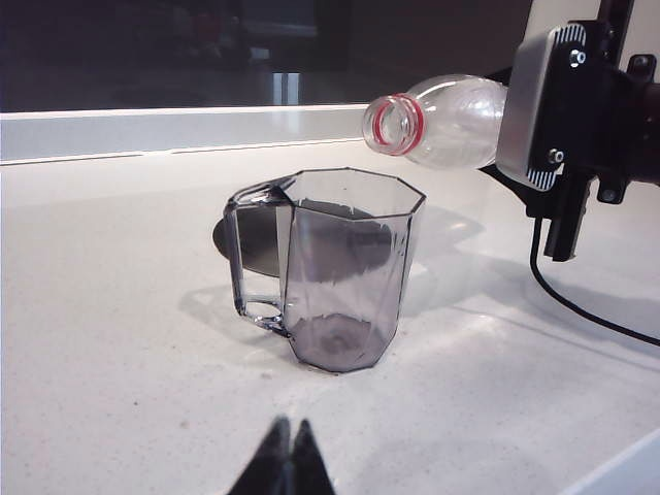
Straight-line distance, pixel <468, 408> to the grey-tinted faceted mug at <340, 267>: 10.6 cm.
Straight-line distance, pixel <135, 211> to pixel <507, 393>: 36.9 cm.
Straight-line distance, pixel <540, 327> to pixel <446, 272>: 9.0 cm.
Straight-line distance, pixel <105, 122> to pixel <220, 182>: 17.9 cm.
Measured from the camera, the closer of pixel <468, 408> and pixel <540, 327> is pixel <468, 408>.
